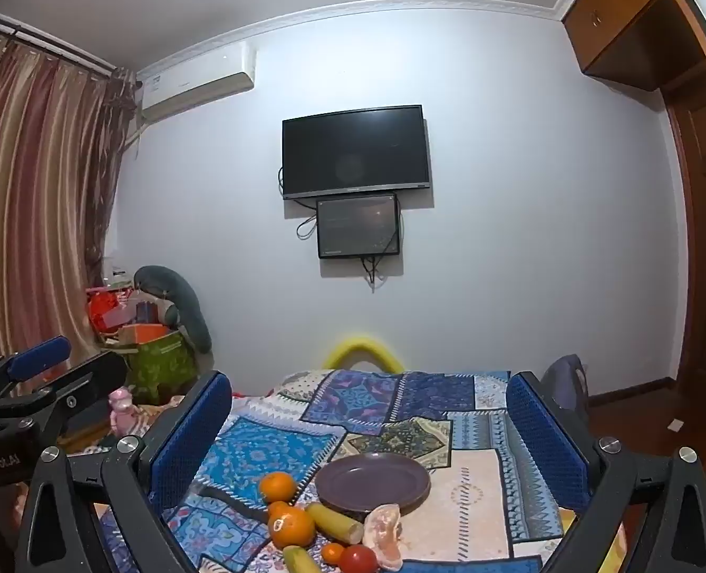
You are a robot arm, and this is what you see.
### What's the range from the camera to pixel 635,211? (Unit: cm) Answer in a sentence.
It's about 132 centimeters away.

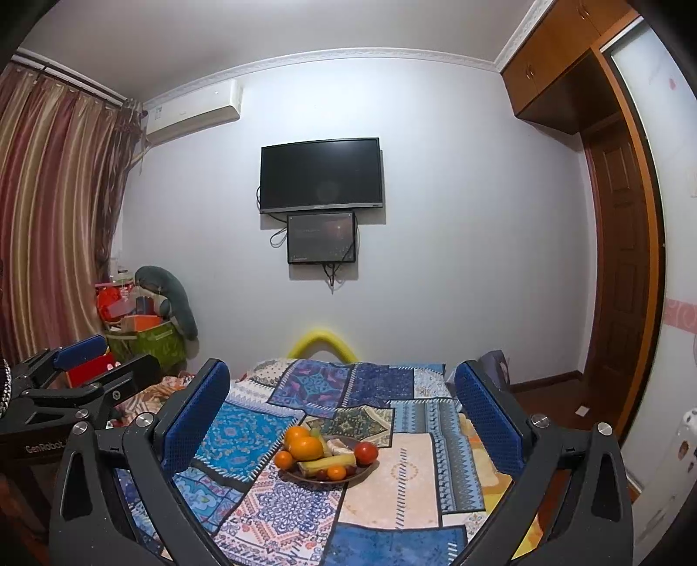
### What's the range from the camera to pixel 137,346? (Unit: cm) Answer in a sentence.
It's about 126 centimeters away.

